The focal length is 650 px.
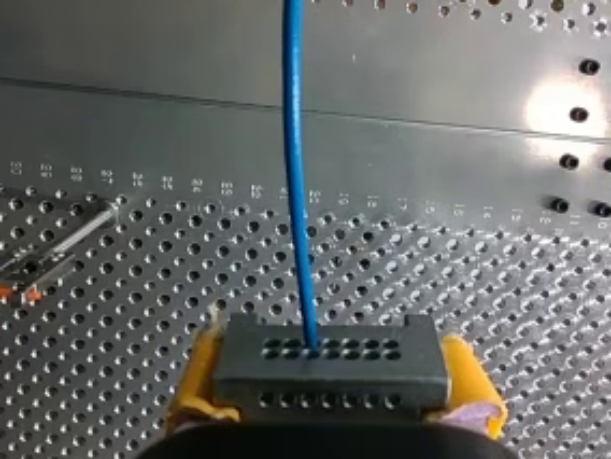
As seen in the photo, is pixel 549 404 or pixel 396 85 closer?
pixel 396 85

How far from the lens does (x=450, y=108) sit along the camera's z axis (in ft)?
1.40

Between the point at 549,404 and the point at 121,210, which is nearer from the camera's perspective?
the point at 121,210

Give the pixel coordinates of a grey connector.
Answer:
(332,365)

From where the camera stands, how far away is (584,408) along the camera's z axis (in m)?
0.48

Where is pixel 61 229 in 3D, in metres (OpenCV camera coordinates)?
(-0.167, 0.000, 0.451)

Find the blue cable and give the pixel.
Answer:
(295, 167)

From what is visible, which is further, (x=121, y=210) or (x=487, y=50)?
(x=121, y=210)

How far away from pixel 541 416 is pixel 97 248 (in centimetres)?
34.9

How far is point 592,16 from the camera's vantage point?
41.0cm

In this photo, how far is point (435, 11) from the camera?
411 millimetres

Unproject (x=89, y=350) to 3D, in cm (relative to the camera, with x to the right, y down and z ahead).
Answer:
(-15.7, 8.8, 47.4)

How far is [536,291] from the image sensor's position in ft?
1.50

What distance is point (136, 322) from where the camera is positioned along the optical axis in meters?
0.47

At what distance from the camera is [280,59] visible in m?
0.42

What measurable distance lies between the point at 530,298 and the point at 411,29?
20.4 cm

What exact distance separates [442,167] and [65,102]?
251 mm

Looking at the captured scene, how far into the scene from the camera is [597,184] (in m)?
0.44

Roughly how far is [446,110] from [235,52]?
0.463 feet
